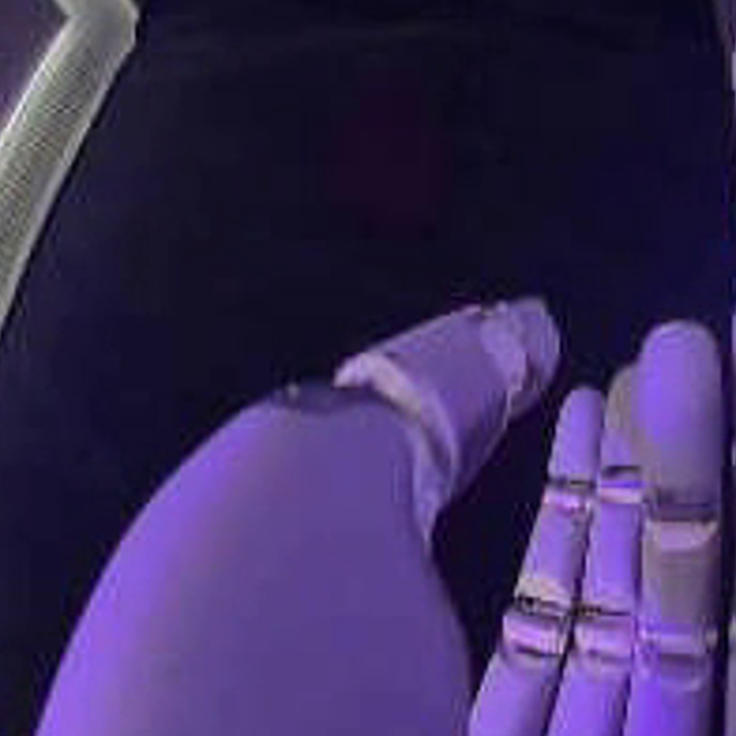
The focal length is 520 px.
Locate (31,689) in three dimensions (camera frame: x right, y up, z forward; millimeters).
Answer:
(-795, -540, 927)

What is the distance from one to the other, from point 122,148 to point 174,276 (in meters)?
0.675

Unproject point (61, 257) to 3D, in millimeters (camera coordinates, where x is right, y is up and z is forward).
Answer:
(-974, 318, 1489)

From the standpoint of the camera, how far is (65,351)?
1.281m

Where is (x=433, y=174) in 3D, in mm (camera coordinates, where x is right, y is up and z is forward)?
(118, 298, 953)

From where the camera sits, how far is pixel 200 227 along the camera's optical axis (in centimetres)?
118.9

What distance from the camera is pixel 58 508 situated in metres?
1.078

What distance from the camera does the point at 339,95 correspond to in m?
1.161

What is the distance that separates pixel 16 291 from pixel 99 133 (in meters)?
0.532

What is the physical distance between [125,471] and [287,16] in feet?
3.661

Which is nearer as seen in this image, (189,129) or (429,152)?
(429,152)

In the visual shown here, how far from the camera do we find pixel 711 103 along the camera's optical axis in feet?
2.559

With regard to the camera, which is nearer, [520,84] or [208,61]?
[520,84]

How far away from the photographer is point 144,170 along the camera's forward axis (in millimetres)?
1426

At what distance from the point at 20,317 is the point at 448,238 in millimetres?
1419

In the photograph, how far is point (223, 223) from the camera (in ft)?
3.788

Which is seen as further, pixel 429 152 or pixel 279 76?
pixel 279 76

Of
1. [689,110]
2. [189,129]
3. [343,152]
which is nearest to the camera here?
[689,110]

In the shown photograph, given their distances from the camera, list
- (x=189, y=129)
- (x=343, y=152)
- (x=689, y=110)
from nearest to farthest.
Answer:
(x=689, y=110), (x=343, y=152), (x=189, y=129)

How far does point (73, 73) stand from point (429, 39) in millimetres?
1639

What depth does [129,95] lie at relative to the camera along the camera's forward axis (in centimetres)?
170.8

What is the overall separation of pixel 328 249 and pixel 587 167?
1.615 ft

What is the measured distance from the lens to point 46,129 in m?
1.837
